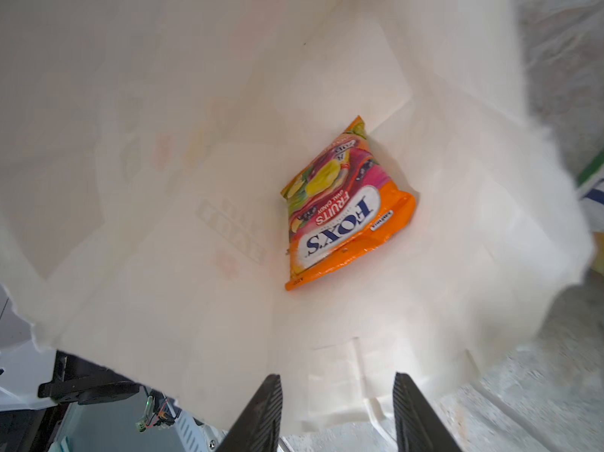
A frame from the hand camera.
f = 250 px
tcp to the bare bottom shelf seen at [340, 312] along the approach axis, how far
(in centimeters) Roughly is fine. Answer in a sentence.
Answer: This photo doesn't show any bare bottom shelf.
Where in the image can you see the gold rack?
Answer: The camera can't see the gold rack from here.
